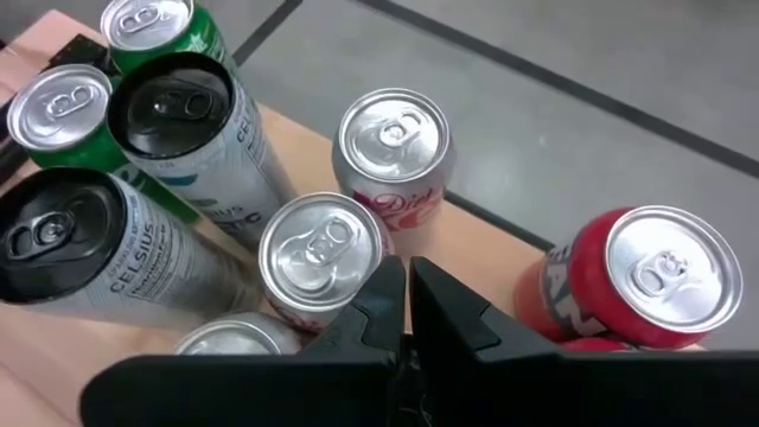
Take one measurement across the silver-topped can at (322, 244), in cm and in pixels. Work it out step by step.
True size ≈ 5.8 cm
Opposite edges: (273, 306), (356, 202)
Size in the image = √((356 - 273)² + (306 - 202)²) = 133 px
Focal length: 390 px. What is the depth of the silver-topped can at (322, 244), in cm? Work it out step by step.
Depth = focal length × true size / size in the image = 390 × 5.8 / 133 = 17.0 cm
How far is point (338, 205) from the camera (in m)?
0.18
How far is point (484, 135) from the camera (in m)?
1.46
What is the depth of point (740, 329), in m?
1.18
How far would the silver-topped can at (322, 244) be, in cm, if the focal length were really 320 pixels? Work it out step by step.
Depth = focal length × true size / size in the image = 320 × 5.8 / 133 = 14.0 cm
